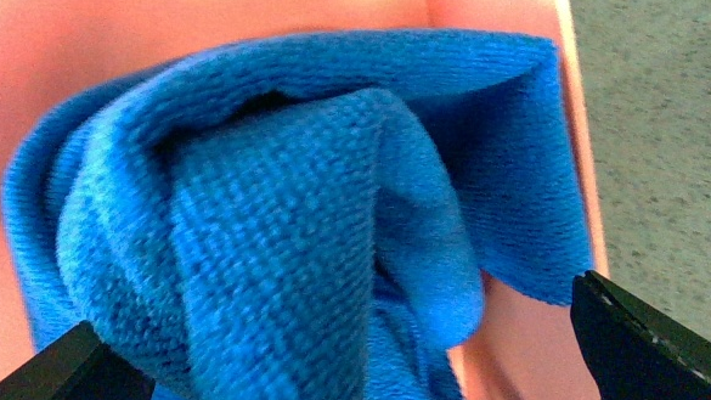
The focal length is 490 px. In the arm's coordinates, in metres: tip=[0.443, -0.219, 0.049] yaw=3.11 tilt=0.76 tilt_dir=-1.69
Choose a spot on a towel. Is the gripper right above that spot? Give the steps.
Towel: pixel (298, 242)
Spot straight below the gripper: (312, 286)
Offset right in the picture ≈ -0.015 m
Offset up in the picture ≈ 0.005 m
Picture right, in the arm's axes = (cos(yaw), sin(yaw)) = (cos(3.11), sin(3.11)) = (-1.000, 0.032)
Picture up, in the arm's axes = (-sin(yaw), cos(yaw)) = (-0.032, -1.000)
Move = offset right × picture right + offset up × picture up = -0.015 × (-1.000, 0.032) + 0.005 × (-0.032, -1.000) = (0.015, -0.005) m
Goal = tip + move = (0.443, -0.219) + (0.015, -0.005) = (0.458, -0.224) m
Distance to move = √(0.015² + (-0.005)²) = 0.016 m
Lined up (within 0.02 m)? 0.016 < 0.02, so yes
